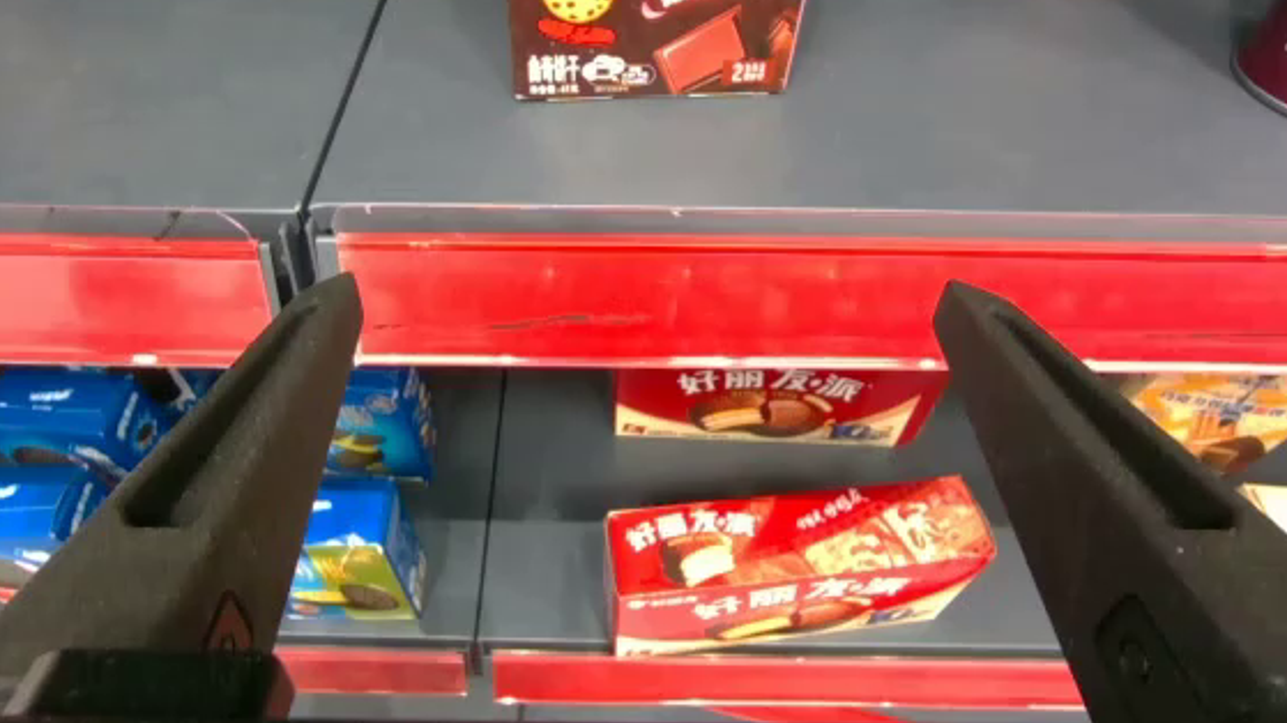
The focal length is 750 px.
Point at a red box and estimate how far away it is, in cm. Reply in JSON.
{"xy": [765, 567], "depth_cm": 43.6}
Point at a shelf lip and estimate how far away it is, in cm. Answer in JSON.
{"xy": [539, 678], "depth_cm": 51.7}
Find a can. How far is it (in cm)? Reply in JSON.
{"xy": [1285, 61], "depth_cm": 23.7}
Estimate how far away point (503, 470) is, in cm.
57.7
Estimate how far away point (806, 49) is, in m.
0.265
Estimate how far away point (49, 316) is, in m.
0.224
